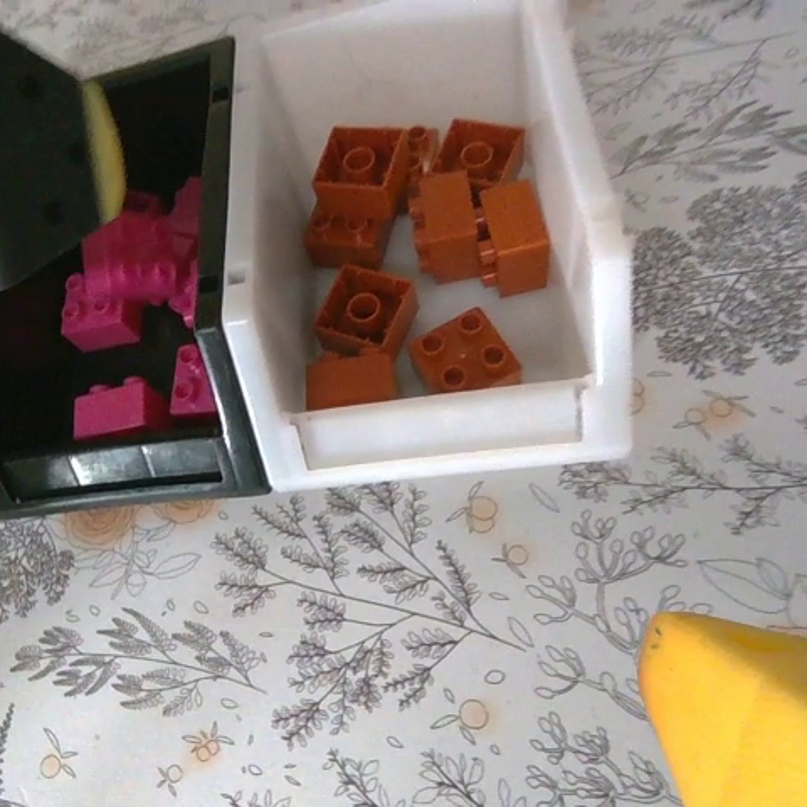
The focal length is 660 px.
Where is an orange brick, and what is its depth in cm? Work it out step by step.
Pixel: (357, 379)
Endpoints: (307, 383), (393, 372)
Apparent size = sqrt((393 - 307)**2 + (383 - 372)**2) = 87 px
Physical size ~ 3.2 cm
Depth = focal length * physical size / apparent size = 660 * 3.2 / 87 = 24.3 cm
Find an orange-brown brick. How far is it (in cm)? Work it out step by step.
Pixel: (461, 353)
Endpoints: (426, 382), (503, 341)
Apparent size = sqrt((503 - 426)**2 + (382 - 341)**2) = 87 px
Physical size ~ 3.2 cm
Depth = focal length * physical size / apparent size = 660 * 3.2 / 87 = 24.3 cm
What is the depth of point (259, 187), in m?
0.234
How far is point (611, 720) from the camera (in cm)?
20.3
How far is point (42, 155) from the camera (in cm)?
15.6
